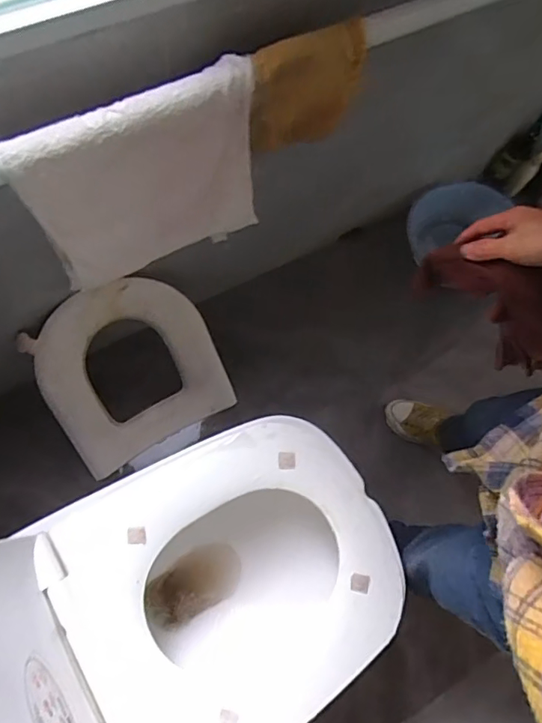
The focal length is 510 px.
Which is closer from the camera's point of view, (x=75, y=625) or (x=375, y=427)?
(x=75, y=625)

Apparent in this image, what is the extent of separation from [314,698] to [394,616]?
0.17 meters

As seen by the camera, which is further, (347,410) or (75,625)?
(347,410)

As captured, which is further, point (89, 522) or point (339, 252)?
point (339, 252)

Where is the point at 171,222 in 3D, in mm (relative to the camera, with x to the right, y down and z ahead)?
(-163, -228, 824)

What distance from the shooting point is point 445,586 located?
68.6 cm

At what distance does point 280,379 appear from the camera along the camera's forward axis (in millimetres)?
1385

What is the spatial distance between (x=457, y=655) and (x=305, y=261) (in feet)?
3.42

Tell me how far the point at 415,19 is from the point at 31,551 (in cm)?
90.2

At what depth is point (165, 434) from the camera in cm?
122.9

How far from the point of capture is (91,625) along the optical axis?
27.61 inches

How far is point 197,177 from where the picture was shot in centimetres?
77.0

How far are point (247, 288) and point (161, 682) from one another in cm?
96.0

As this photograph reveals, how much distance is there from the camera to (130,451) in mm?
1202

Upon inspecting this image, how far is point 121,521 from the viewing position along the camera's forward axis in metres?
0.76

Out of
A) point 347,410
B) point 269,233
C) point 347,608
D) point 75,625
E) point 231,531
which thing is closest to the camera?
point 75,625

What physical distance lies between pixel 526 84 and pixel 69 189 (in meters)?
1.16

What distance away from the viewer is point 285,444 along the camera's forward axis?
835mm

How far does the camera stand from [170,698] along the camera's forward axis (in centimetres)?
69.5

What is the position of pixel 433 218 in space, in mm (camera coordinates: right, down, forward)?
(486, -427, 1528)

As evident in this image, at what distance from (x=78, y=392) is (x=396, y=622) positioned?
2.547 ft

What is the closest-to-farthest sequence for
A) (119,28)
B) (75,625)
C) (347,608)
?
(119,28), (75,625), (347,608)

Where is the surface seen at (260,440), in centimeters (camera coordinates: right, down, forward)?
(-1.8, 13.0, 83.2)
